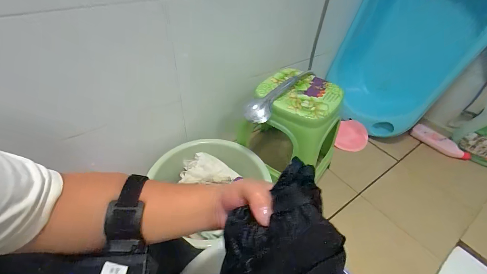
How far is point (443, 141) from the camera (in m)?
1.03
